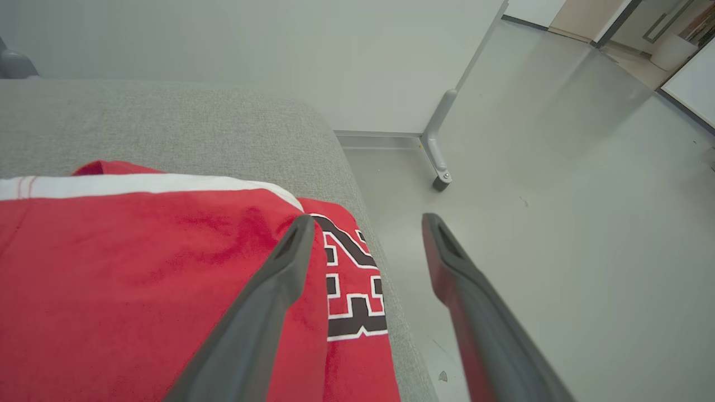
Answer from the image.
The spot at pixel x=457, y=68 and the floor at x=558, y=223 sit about 63.5 centimetres from each other.
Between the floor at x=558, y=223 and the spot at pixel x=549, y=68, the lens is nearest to the floor at x=558, y=223.
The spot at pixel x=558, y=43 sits 253.3 centimetres from the camera.
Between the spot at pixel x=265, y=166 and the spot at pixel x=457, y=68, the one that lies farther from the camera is the spot at pixel x=457, y=68.
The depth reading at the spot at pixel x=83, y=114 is 25.1 centimetres.
